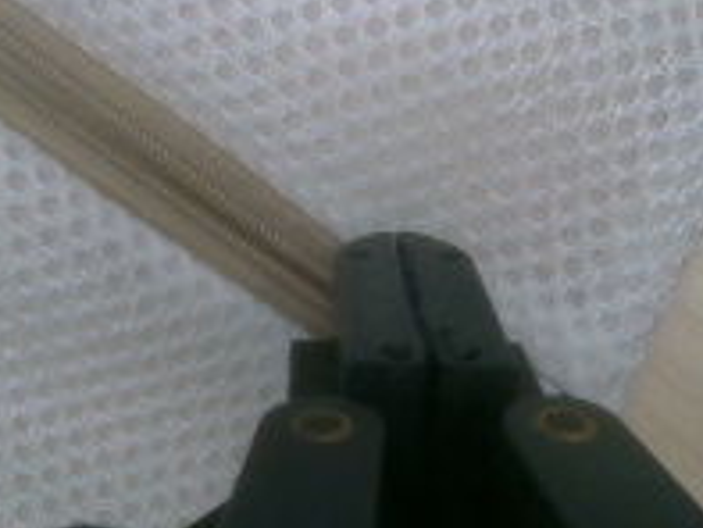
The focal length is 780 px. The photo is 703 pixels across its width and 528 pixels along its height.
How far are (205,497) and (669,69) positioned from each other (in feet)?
0.280

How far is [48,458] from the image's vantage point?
0.098 m

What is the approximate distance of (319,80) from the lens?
4.36 inches

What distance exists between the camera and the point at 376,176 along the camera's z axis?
0.098 m

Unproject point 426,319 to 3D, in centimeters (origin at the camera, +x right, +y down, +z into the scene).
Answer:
(0.7, 0.5, 7.8)

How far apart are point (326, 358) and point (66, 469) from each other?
0.040m

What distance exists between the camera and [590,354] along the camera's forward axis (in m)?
0.105

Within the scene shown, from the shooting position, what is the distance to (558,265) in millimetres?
106

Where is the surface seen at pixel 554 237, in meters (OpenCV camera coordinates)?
(0.028, -0.004, 0.108)

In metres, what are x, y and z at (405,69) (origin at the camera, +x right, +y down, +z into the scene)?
(0.008, -0.028, 0.110)

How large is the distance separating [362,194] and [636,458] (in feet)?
0.155

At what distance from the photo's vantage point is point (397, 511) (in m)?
0.073

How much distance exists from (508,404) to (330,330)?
0.029 m

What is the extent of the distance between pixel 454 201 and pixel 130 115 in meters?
0.047

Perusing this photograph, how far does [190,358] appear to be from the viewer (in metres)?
0.093

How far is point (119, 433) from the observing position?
95 millimetres

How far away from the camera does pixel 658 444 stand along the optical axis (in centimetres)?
11.2

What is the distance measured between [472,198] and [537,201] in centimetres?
1.3
